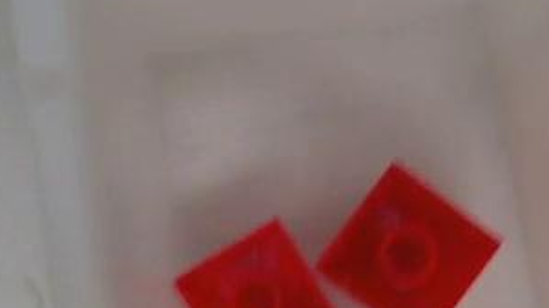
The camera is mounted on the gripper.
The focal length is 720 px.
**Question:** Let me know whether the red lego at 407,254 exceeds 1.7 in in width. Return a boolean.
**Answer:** false

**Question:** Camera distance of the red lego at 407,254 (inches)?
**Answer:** about 7 in

